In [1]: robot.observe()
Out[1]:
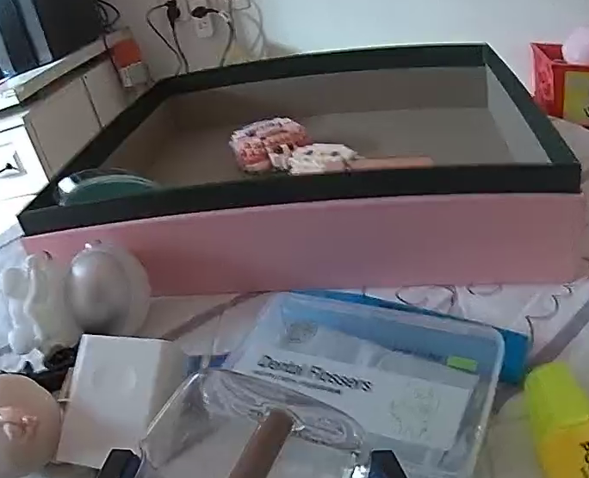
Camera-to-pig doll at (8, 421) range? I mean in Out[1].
6.1 inches from the camera.
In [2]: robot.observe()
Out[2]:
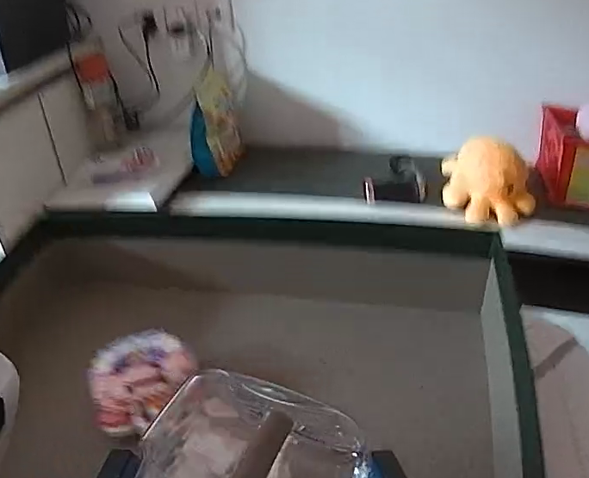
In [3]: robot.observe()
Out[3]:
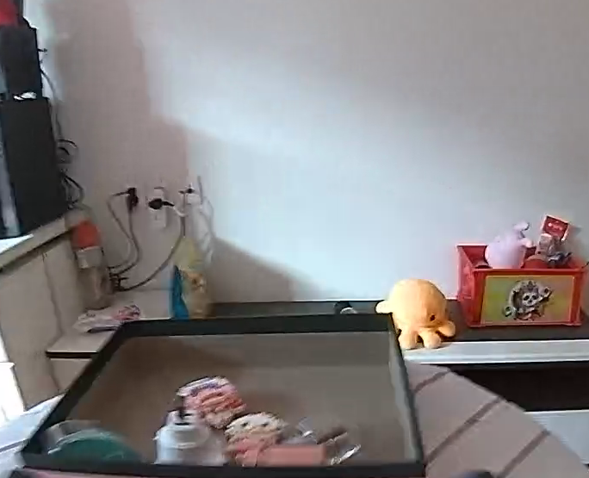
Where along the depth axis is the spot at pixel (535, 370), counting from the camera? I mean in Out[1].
Roughly 6.6 inches.
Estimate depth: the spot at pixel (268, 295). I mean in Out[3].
61.6 inches or so.
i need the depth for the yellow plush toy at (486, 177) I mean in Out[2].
Approximately 38.0 inches.
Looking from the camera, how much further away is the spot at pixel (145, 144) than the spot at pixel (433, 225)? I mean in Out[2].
Around 38.7 inches, I think.
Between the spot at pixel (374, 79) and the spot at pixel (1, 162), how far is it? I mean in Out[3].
39.2 inches or so.
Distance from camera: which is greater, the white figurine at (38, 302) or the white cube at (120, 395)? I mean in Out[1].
It's the white figurine.
